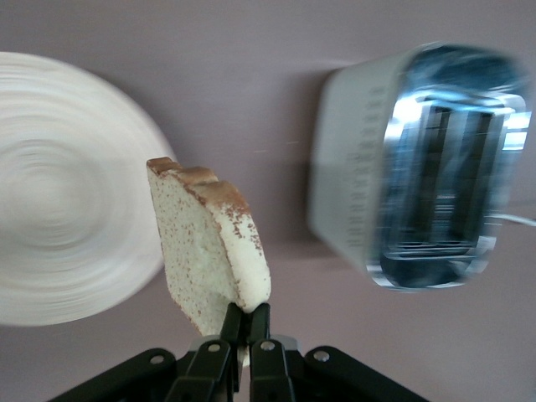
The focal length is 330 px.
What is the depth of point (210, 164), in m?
0.43
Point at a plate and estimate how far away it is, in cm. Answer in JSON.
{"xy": [80, 240], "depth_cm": 39.9}
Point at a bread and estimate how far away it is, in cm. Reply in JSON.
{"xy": [214, 263], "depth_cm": 15.3}
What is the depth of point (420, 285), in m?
0.34
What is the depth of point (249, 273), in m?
0.15
